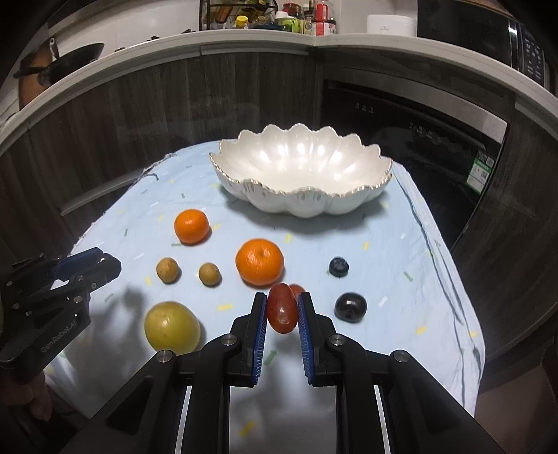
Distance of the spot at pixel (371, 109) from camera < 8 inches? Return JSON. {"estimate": false}
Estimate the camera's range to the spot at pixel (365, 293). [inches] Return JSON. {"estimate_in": 8.0}
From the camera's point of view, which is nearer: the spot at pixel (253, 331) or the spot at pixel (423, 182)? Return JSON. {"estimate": "spot at pixel (253, 331)"}
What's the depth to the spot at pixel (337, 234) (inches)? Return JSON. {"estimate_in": 10.6}
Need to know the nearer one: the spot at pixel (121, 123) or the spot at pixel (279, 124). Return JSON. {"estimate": "spot at pixel (121, 123)"}
